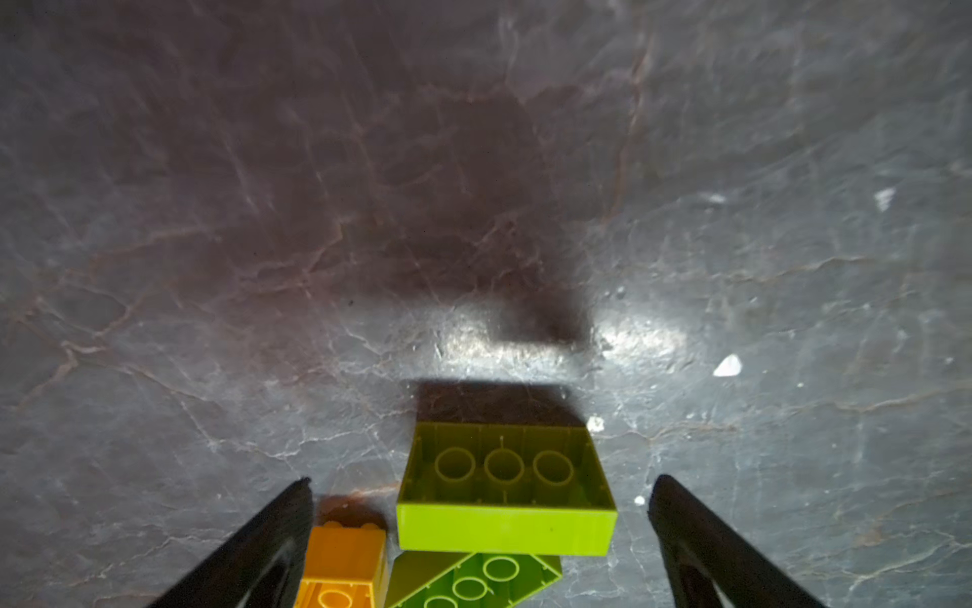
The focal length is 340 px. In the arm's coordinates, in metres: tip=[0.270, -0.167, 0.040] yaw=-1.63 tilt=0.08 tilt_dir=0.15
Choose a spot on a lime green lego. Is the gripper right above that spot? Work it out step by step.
Lime green lego: at (504, 488)
Where the gripper would land: (480, 422)
Gap right in the image ≈ 0.007 m
Gap up in the image ≈ -0.007 m
Image right, in the arm's axes = (cos(yaw), sin(yaw)) = (cos(-1.63), sin(-1.63)) = (-0.059, -0.998)
Image up, in the arm's axes = (-sin(yaw), cos(yaw)) = (0.998, -0.059)
Move = gap right × image right + gap up × image up = 0.007 × (-0.059, -0.998) + (-0.007) × (0.998, -0.059) = (-0.007, -0.007) m
Target = tip + move = (0.270, -0.167) + (-0.007, -0.007) = (0.263, -0.174) m
Distance to move = √((-0.007)² + (-0.007)²) = 0.010 m
Lined up (within 0.02 m)? 0.010 < 0.02, so yes
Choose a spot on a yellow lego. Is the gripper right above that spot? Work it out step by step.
Yellow lego: at (346, 560)
Where the gripper would land: (480, 422)
Gap right in the image ≈ -0.051 m
Gap up in the image ≈ -0.052 m
Image right, in the arm's axes = (cos(yaw), sin(yaw)) = (cos(-1.63), sin(-1.63)) = (-0.059, -0.998)
Image up, in the arm's axes = (-sin(yaw), cos(yaw)) = (0.998, -0.059)
Move = gap right × image right + gap up × image up = -0.051 × (-0.059, -0.998) + (-0.052) × (0.998, -0.059) = (-0.049, 0.054) m
Target = tip + move = (0.270, -0.167) + (-0.049, 0.054) = (0.221, -0.113) m
Distance to move = √((-0.049)² + 0.054²) = 0.073 m
Lined up (within 0.02 m)? 0.073 ≥ 0.02, so no
